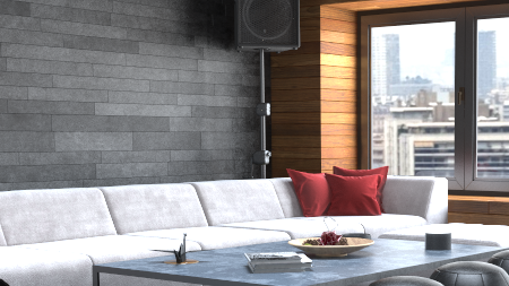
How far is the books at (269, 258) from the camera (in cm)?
410.3
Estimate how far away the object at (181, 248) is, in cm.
429.7
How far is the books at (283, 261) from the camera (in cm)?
414.2
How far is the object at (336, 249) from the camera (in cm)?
459.2
